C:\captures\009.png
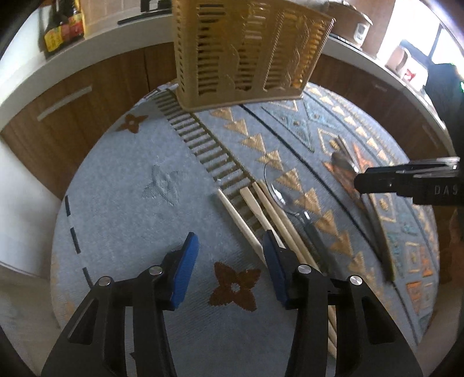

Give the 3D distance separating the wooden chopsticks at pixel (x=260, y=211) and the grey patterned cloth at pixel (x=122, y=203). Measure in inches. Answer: 4.7 in or so.
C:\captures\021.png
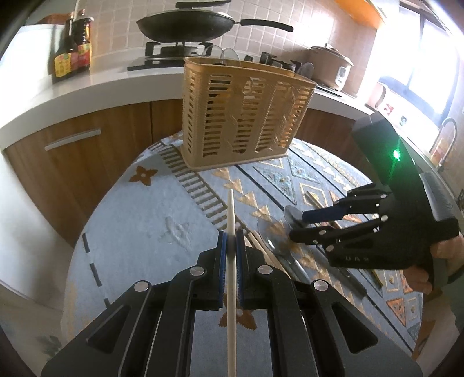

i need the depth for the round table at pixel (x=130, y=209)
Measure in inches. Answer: Roughly 7.3 in.
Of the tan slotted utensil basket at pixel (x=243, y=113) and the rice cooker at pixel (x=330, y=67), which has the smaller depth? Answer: Pretty sure it's the tan slotted utensil basket.
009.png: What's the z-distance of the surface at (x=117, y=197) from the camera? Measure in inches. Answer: Approximately 5.3 in.
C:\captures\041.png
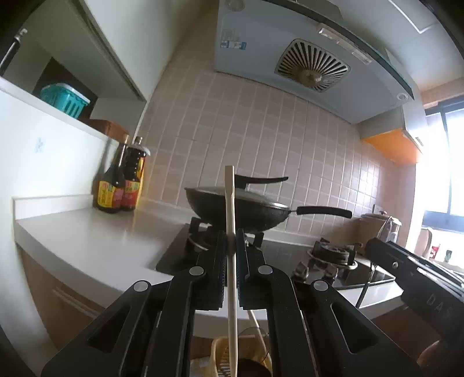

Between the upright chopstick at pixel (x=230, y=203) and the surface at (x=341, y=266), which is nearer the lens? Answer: The upright chopstick at pixel (x=230, y=203) is the nearer one.
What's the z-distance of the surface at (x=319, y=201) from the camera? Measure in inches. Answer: 33.5 in from the camera.
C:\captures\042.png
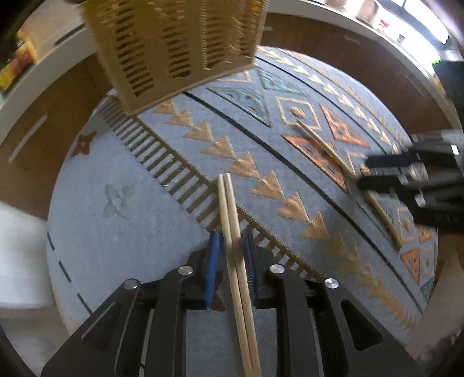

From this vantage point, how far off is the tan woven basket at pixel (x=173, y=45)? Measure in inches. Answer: About 4.6 in.
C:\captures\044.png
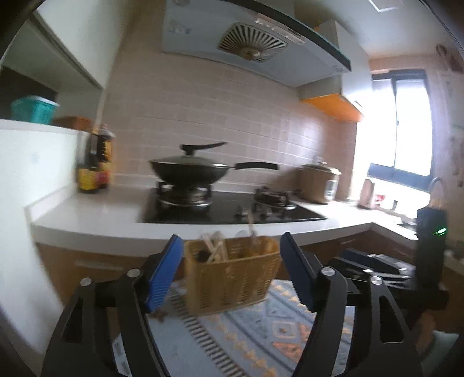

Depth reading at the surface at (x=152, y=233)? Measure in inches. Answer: 14.9 in, roughly.
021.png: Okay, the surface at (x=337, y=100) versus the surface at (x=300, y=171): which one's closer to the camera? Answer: The surface at (x=300, y=171), I think.
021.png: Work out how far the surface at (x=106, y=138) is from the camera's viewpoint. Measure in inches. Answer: I'd estimate 10.7 in.
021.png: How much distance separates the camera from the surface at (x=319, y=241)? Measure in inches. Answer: Looks like 5.8 in.
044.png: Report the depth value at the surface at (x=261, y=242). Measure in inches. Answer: Depth: 14.9 in.
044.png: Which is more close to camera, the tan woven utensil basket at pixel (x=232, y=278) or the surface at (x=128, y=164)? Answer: I'd say the tan woven utensil basket at pixel (x=232, y=278).
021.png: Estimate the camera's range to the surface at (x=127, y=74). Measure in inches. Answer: It's roughly 9.0 in from the lens.
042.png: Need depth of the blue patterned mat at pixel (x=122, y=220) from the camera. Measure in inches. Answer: 5.1 in from the camera.
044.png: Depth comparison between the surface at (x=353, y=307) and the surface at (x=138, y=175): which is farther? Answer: The surface at (x=138, y=175) is deeper.
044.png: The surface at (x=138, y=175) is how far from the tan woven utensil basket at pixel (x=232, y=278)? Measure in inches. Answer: 30.3 in
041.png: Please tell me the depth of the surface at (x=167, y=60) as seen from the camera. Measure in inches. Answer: Depth: 27.8 in.
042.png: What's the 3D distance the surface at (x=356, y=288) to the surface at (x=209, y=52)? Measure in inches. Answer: About 10.9 in apart.
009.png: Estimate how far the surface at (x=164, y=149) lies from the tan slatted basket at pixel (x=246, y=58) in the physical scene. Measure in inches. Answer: About 5.1 in.
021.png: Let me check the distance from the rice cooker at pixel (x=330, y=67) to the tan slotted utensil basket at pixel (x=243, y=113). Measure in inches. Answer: It comes to 37.2 in.
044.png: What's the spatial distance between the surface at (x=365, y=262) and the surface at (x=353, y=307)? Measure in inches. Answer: Around 10.6 in.
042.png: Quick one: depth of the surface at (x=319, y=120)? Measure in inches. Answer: Roughly 6.9 in.
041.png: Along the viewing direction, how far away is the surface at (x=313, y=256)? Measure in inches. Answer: Roughly 21.8 in from the viewpoint.
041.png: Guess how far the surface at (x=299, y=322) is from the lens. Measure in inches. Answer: I'd estimate 1.9 in.
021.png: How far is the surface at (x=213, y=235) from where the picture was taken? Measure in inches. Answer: 7.3 in.
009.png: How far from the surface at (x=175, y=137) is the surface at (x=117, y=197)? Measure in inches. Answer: Looks like 3.3 in.
